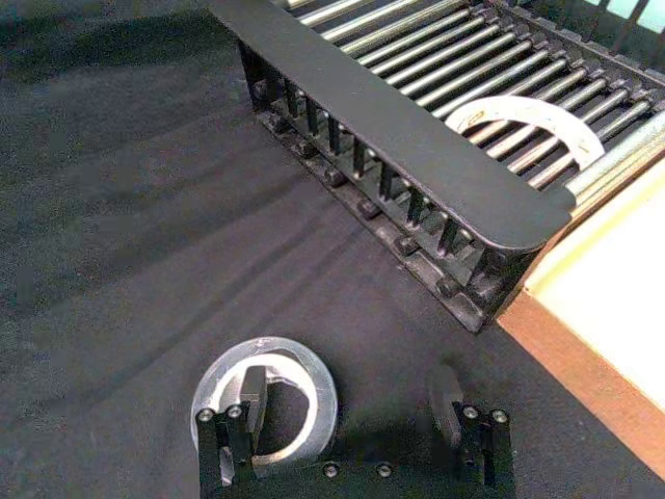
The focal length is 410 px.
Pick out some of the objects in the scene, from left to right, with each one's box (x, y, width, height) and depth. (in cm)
white curved piece: [190, 337, 148, 147], 17.7 cm
black metal roller rack: [210, 0, 454, 332], 17.4 cm
white curved piece: [445, 96, 160, 72], 24.1 cm

